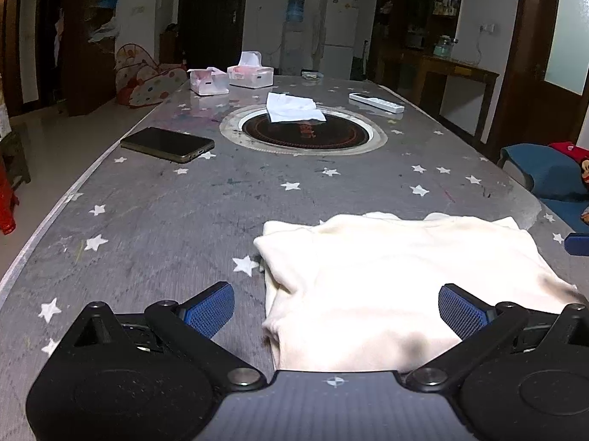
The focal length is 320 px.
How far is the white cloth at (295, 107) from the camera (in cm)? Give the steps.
True size ≈ 11.5 cm
Endpoints: (265, 107), (317, 107)
Apparent size = 317 − 265 = 52 px
Depth = focal length × true size / apparent size = 320 × 11.5 / 52 = 70.8 cm
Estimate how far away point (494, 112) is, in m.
2.340
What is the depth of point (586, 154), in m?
1.169
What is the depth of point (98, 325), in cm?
7.5
